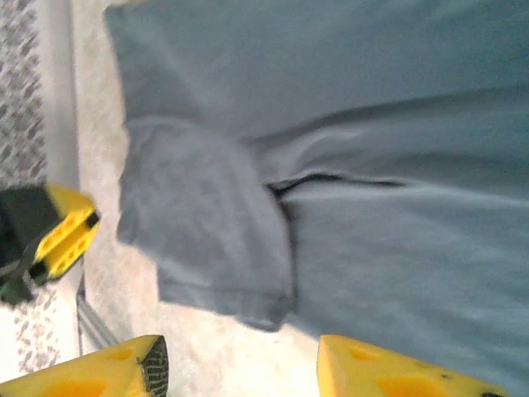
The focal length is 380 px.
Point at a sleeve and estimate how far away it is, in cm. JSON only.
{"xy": [200, 225], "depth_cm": 33.6}
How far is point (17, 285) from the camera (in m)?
0.294
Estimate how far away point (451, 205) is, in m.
0.174
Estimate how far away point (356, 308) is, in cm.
22.2
